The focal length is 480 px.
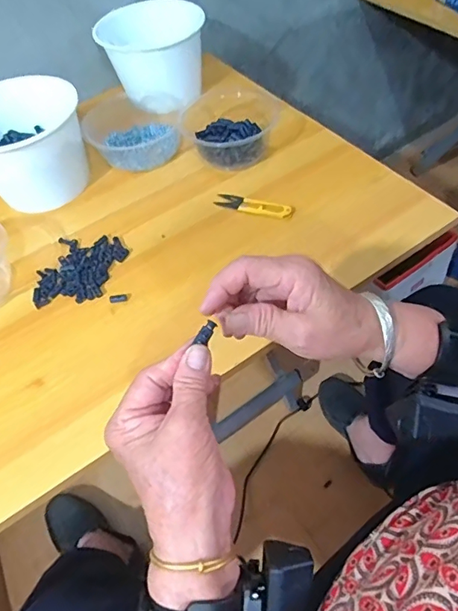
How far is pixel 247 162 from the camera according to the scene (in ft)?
2.065

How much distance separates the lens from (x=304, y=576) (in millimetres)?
282

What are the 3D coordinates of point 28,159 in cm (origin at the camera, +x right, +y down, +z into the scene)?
(-24.1, -17.7, 59.8)

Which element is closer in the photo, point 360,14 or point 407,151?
point 360,14

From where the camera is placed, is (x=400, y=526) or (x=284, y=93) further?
(x=284, y=93)

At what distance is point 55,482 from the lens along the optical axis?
16.94 inches

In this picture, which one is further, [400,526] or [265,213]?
[265,213]

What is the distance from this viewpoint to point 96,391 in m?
0.478

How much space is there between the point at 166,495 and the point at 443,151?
4.062 ft

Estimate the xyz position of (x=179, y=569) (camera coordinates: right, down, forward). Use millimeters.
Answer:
(-25, 138, 253)

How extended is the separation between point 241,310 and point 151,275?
26.6cm

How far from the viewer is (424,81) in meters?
1.093

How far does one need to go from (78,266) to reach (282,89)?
64.1 cm

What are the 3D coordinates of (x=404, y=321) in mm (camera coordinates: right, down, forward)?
(116, 11, 308)

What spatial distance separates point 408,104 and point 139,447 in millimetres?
1165

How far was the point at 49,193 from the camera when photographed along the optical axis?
62.4cm

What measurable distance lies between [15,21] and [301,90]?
55.5 centimetres

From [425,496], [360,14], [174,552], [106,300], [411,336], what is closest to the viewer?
[174,552]

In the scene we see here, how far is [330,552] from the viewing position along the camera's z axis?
77.7cm

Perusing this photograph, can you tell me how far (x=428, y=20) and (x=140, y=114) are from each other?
49.3 centimetres

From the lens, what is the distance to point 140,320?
0.517m

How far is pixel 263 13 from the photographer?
846 millimetres

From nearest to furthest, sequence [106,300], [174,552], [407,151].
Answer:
[174,552] → [106,300] → [407,151]
